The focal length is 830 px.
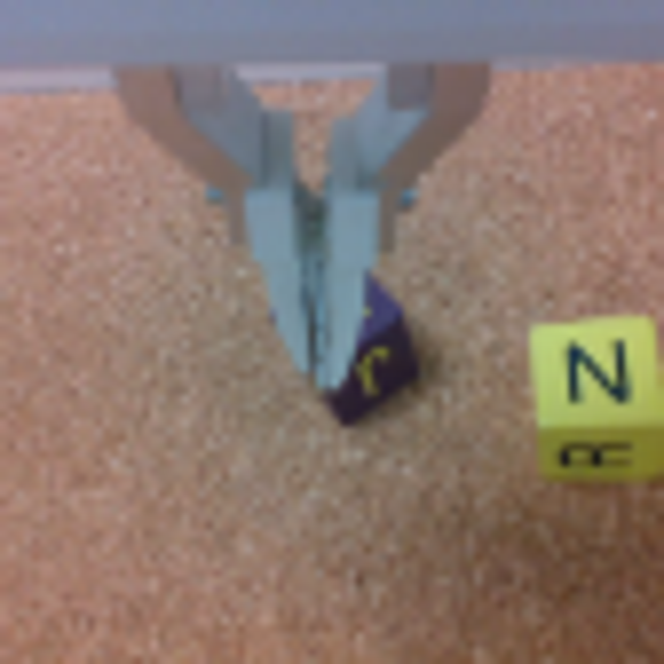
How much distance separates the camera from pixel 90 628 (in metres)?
0.262

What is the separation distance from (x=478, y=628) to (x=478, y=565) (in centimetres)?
1.8

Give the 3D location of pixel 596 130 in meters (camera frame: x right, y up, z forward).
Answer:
(0.101, 0.080, 0.331)

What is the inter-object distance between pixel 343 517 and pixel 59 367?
13.4 centimetres

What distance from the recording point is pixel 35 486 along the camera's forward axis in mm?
297

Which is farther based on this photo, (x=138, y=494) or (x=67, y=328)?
(x=67, y=328)

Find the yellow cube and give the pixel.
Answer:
(596,391)

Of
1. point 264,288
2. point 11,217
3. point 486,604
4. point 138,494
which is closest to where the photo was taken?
point 486,604

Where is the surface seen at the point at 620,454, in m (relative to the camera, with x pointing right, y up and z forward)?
(0.081, -0.035, 0.242)

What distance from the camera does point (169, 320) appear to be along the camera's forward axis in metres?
0.325

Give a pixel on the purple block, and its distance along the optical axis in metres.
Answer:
(367, 351), 0.264 metres

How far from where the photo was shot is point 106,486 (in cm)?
29.0

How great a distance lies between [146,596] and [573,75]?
0.264 metres

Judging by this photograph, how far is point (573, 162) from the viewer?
0.324m

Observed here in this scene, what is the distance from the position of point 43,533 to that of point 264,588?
0.273ft

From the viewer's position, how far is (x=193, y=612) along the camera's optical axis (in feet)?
0.847

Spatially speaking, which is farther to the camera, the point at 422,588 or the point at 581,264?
the point at 581,264

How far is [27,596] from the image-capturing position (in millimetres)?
275

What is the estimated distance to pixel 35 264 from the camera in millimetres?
362
